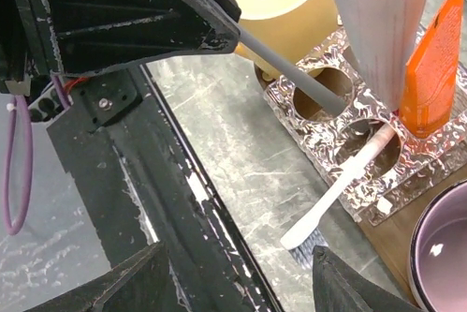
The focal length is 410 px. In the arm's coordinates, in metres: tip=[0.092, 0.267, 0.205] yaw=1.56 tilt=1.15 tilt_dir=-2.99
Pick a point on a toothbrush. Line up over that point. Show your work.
Toothbrush: at (302, 236)
Spot straight below the gripper: (328, 281)
Gap right in the image ≈ 0.019 m (measured in the arm's xy plane; from this camera angle, the point appears left of the landing spot)
Gap up in the image ≈ 0.008 m
Image right, in the arm's axes = (cos(yaw), sin(yaw)) = (cos(1.56), sin(1.56)) = (0.011, 1.000)
Image up, in the arm's axes = (-sin(yaw), cos(yaw)) = (-1.000, 0.011)
Move = gap right × image right + gap up × image up = 0.019 × (0.011, 1.000) + 0.008 × (-1.000, 0.011) = (-0.008, 0.019) m
Target = tip + move = (0.092, 0.267) + (-0.008, 0.019) = (0.084, 0.286) m
Length of the move = √((-0.008)² + 0.019²) = 0.021 m
Lined up before moving (within 0.02 m)? 0.021 ≥ 0.02, so no
